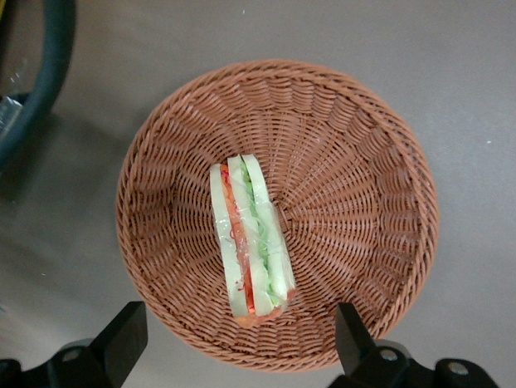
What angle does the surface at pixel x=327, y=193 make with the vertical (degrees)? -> 88
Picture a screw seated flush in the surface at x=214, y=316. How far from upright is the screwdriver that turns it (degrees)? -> 58
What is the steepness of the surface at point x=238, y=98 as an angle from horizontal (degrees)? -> 60
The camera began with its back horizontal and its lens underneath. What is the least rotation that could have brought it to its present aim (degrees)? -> 13
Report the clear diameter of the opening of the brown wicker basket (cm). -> 27
